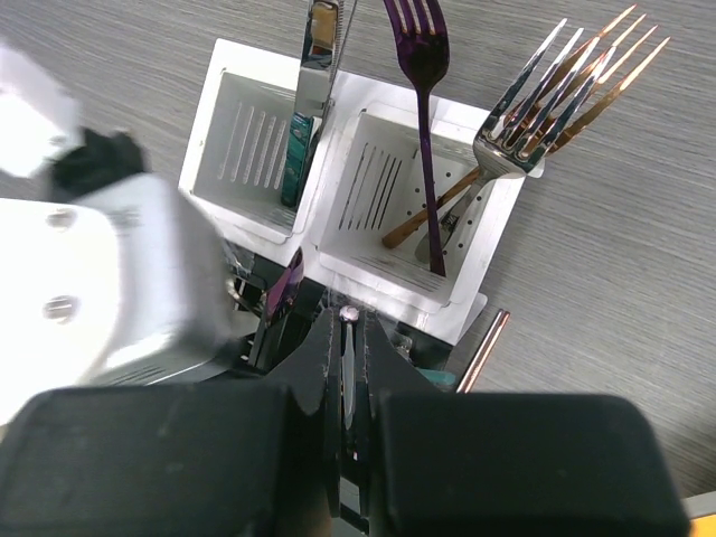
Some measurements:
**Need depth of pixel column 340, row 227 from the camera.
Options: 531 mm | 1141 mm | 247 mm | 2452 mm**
247 mm

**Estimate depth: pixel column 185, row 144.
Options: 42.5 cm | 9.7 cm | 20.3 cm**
42.5 cm

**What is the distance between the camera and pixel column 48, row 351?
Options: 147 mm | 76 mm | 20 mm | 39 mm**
76 mm

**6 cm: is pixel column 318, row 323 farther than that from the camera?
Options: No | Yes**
Yes

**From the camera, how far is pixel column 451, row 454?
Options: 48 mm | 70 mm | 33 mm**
33 mm

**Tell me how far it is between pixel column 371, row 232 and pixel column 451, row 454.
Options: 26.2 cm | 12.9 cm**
26.2 cm

